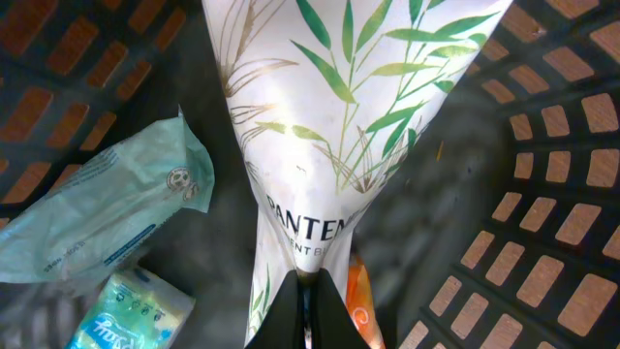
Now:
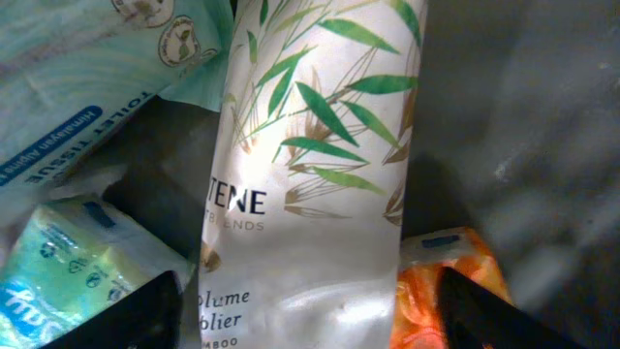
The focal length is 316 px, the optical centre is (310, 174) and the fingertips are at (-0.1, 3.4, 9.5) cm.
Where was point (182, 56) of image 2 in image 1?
[192, 195]
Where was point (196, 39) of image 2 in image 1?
[197, 186]
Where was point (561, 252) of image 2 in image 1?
[395, 269]
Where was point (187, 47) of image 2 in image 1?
[194, 190]
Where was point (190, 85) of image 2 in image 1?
[193, 202]
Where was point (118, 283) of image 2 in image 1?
[159, 311]
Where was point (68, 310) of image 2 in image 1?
[132, 329]
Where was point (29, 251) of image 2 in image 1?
[110, 299]
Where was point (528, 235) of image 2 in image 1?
[378, 262]
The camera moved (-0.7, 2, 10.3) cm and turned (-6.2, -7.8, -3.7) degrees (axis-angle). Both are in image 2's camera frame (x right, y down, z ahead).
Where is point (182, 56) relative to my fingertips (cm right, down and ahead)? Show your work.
Same point in image 1: (192, 195)
Lens distortion: small
Corrected for the turn = (192, 195) rotated by (6.2, 7.8, 3.7) degrees = (239, 155)
Parallax in y = 155 − 56 = 99 px
Pixels from centre = 155 − 174 = -19 px
Depth = (focal length × move down − pixels from centre × move ahead) / parallax = (316 × 2 − (-19) × 10.3) / 99 = (632 − (-195.7)) / 99 = 827.7 / 99 = 8.4 cm
Right of the camera = (x − centre x) × depth / focal length = (182 − 310) × 8.4 / 316 = -3.4 cm
Down from the camera = (y − centre y) × depth / focal length = (56 − 174) × 8.4 / 316 = -3.1 cm
Offset = (right, down, depth) − fingertips = (-3.4, -3.1, 8.4) − (-0.1, 3.4, 9.5) = (-3.3, -6.5, -1.1) cm
Would the fingertips close on that exact spot? no
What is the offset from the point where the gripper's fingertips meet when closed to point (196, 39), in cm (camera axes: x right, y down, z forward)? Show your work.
Same point in image 1: (197, 186)
Lens distortion: small
Corrected for the turn = (197, 186) rotated by (6.2, 7.8, 3.7) degrees = (244, 146)
Parallax in y = 146 − 39 = 107 px
Pixels from centre = 146 − 174 = -28 px
Depth = (focal length × move down − pixels from centre × move ahead) / parallax = (316 × 2 − (-28) × 10.3) / 107 = (632 − (-288.4)) / 107 = 920.4 / 107 = 8.6 cm
Right of the camera = (x − centre x) × depth / focal length = (196 − 310) × 8.6 / 316 = -3.1 cm
Down from the camera = (y − centre y) × depth / focal length = (39 − 174) × 8.6 / 316 = -3.7 cm
Offset = (right, down, depth) − fingertips = (-3.1, -3.7, 8.6) − (-0.1, 3.4, 9.5) = (-3.0, -7.1, -0.9) cm
Would the fingertips close on that exact spot? no
